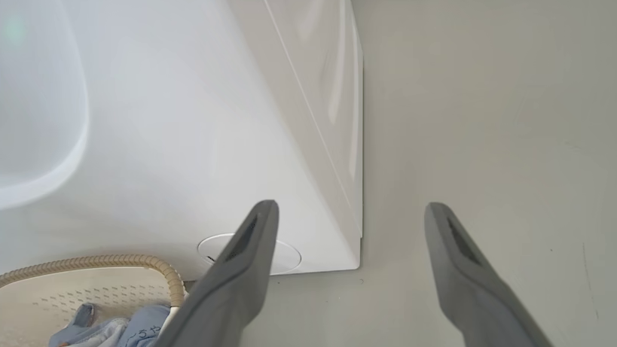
Which of the white washing machine located at column 182, row 107 and pixel column 215, row 335 is at the greater distance from the camera? the white washing machine located at column 182, row 107
Camera-to-pixel column 516, row 172 range? Roughly is fine. approx. 43 cm
Which sits closer to the camera, pixel column 245, row 156 or pixel column 413, row 232, in this frame? pixel column 245, row 156
Estimate the real-world distance between pixel column 521, row 204 and the white washing machine located at column 182, row 107. Roughly is fine. approx. 37 cm
Would you say pixel column 521, row 204 lies more than 30 cm from where the camera is? True or false? true
